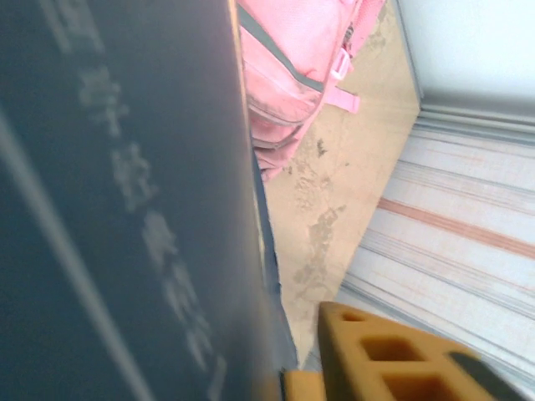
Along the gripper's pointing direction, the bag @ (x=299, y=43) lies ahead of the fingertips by 0.253 meters.
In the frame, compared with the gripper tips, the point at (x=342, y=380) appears lower.
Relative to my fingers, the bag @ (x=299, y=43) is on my right.
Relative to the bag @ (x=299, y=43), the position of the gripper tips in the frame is lower.
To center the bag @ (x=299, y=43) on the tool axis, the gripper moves 0.029 meters right and 0.069 meters up.
